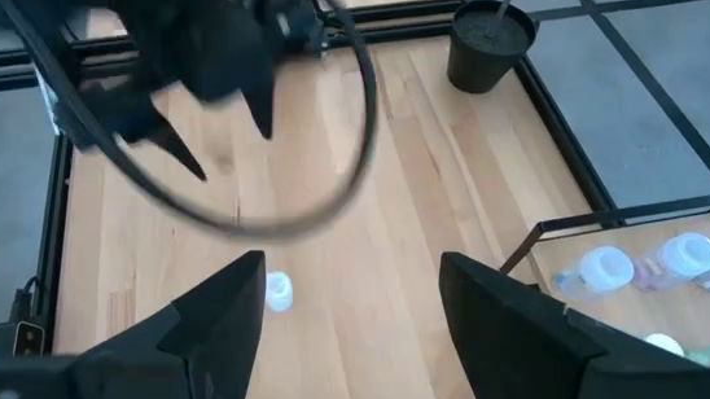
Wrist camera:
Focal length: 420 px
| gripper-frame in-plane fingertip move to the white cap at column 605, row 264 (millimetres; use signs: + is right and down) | 219, 107 |
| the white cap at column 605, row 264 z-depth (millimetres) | 323 |
